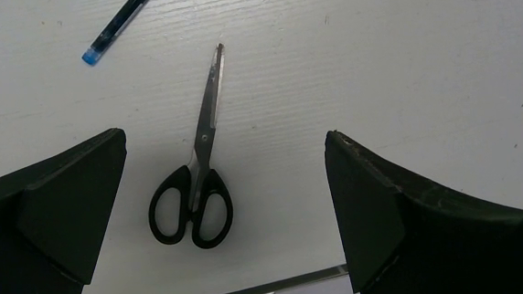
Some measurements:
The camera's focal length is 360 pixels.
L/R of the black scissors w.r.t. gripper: Left.
